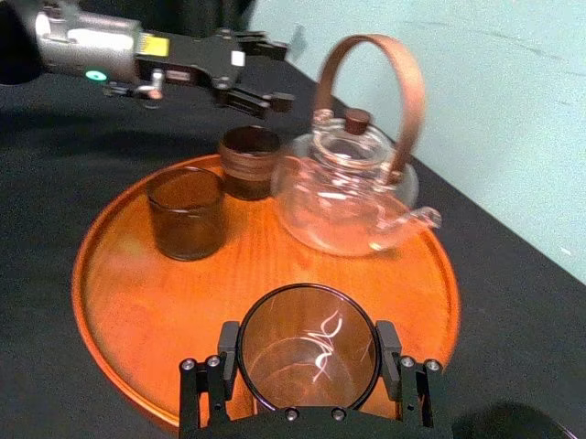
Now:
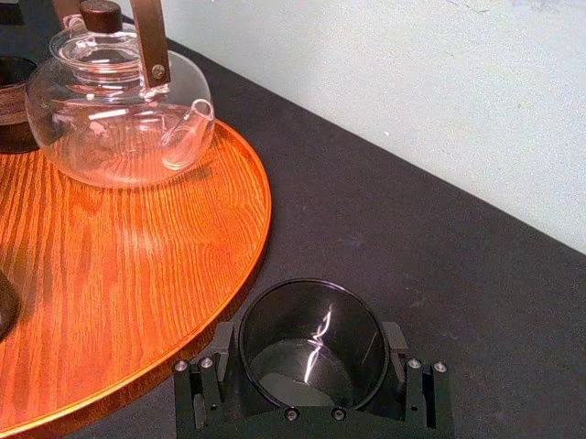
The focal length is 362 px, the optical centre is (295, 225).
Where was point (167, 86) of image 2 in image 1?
[395, 186]
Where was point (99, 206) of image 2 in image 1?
[310, 264]
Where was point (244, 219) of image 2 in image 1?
[427, 307]
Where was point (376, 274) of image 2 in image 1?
[556, 403]
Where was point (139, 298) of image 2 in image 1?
hidden
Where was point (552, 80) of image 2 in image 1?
out of view
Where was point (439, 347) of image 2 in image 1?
out of view
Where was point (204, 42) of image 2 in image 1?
[389, 124]
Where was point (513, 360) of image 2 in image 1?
out of view
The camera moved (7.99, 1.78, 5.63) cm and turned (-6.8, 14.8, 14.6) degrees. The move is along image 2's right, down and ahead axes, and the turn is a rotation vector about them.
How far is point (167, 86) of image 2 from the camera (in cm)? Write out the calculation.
In image 1: (395, 186)
Lens distortion: small
Without the rotation = (395, 186) rotated by (6.8, -14.8, -14.6) degrees = (283, 132)
Shift in x = 283 - 167 = 116 px
Pixels from centre = 283 - 295 = -12 px
Depth = (focal length × move right - pixels from centre × move ahead) / shift = (362 × 7.99 - (-12) × 5.63) / 116 = (2892.38 - (-67.56)) / 116 = 2959.94 / 116 = 25.5 cm
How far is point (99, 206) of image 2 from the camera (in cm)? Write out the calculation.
In image 1: (310, 264)
Lens distortion: small
Without the rotation = (310, 264) rotated by (6.8, -14.8, -14.6) degrees = (220, 228)
Shift in x = 220 - 99 = 121 px
Pixels from centre = 220 - 295 = -75 px
Depth = (focal length × move right - pixels from centre × move ahead) / shift = (362 × 7.99 - (-75) × 5.63) / 121 = (2892.38 - (-422.25)) / 121 = 3314.63 / 121 = 27.4 cm
